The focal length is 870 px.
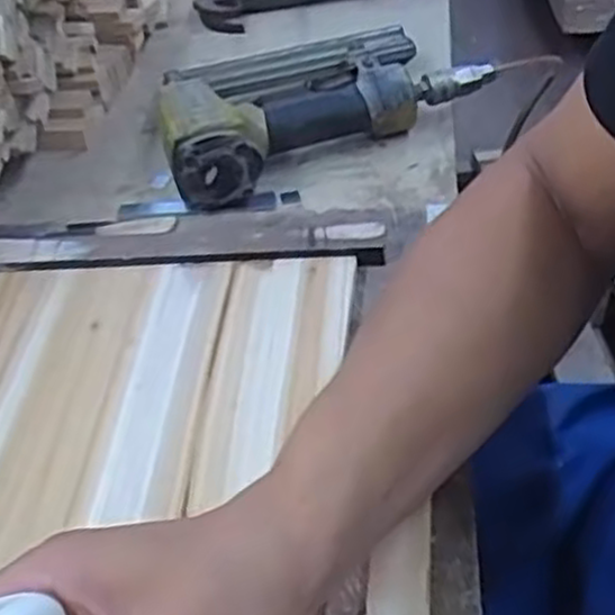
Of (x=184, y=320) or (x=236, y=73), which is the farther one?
(x=236, y=73)

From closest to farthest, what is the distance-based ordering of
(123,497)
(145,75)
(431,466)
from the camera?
(431,466) < (123,497) < (145,75)

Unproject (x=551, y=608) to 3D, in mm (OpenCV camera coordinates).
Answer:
(138, 170, 476)

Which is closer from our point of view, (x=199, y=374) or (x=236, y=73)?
(x=199, y=374)

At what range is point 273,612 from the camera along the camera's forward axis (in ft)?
0.97

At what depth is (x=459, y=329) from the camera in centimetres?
37.3

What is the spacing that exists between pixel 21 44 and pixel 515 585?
50.0cm

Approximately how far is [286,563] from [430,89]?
18.50 inches

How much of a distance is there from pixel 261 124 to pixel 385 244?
0.492 ft

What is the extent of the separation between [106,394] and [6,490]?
0.248 ft

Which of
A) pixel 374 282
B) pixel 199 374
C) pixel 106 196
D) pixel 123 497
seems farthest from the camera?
pixel 106 196

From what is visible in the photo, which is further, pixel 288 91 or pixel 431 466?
pixel 288 91

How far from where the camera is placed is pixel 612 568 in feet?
1.52

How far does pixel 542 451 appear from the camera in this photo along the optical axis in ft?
1.75

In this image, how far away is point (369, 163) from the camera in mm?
668

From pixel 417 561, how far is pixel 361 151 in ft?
1.21

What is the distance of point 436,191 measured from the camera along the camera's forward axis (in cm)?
63.1

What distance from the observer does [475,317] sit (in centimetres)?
37.7

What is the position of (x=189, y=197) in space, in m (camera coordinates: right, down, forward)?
(-0.082, -0.078, 0.624)

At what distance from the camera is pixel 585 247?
1.378ft

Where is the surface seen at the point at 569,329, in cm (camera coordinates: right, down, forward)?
(12.8, 1.1, 41.4)

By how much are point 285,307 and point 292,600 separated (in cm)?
25.4

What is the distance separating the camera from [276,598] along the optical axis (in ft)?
0.98
